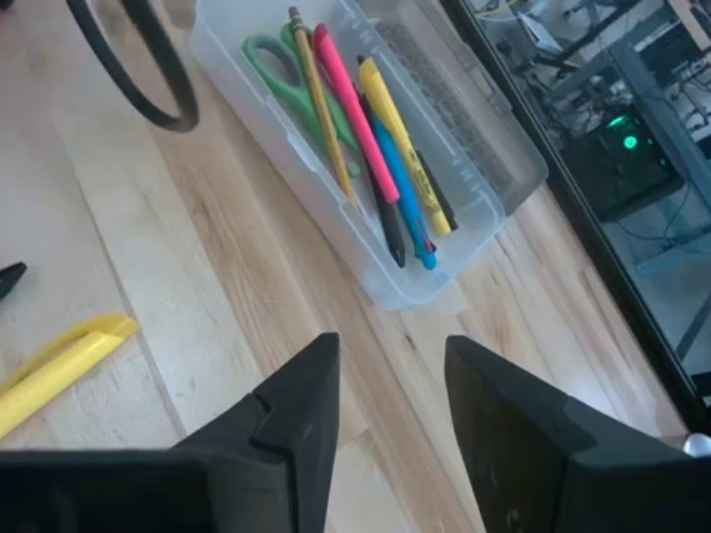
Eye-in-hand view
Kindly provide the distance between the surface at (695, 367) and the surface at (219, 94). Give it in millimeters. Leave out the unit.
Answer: 3238
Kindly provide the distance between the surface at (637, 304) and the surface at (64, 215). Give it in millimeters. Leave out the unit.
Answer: 505
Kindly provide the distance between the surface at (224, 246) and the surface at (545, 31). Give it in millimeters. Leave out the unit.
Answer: 3585
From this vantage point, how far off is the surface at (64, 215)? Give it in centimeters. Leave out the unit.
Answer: 20.5
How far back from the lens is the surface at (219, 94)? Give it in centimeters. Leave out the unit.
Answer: 28.8
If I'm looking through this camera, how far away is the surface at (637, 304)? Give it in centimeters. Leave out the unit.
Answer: 49.0
